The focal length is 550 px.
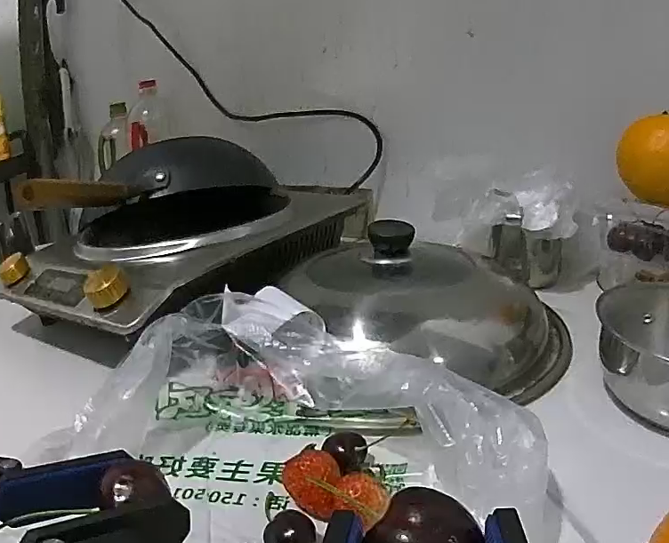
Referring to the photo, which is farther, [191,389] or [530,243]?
[530,243]

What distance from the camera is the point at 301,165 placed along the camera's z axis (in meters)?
0.854

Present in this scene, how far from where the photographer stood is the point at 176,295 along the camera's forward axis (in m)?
0.463

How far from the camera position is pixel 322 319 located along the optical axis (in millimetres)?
385

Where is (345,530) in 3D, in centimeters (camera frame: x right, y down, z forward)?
(0.1, 5.3, 10.3)

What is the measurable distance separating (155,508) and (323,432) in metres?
0.230

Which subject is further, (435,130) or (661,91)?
(435,130)

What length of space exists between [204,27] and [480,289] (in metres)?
0.727

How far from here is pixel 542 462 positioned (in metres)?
0.244

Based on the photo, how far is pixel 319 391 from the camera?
0.359m

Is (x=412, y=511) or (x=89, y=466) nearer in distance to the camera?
(x=412, y=511)

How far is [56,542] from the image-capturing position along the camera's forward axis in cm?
11.7

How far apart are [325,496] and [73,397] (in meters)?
0.286

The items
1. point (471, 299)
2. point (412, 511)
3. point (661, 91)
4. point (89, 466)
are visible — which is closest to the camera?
point (412, 511)

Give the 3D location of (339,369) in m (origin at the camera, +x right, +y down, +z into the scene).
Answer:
(0.003, 0.062, 0.345)

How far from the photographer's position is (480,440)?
26.2cm

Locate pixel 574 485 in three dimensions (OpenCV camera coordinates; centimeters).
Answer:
(14.3, 12.6, 28.8)

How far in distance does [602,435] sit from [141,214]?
0.546 metres

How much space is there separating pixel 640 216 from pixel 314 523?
40.8 cm

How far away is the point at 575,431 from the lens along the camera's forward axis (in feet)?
1.116

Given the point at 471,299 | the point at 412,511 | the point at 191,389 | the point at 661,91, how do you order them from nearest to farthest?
the point at 412,511 → the point at 191,389 → the point at 471,299 → the point at 661,91

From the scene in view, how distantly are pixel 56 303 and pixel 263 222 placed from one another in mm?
231

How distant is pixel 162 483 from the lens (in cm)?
15.9
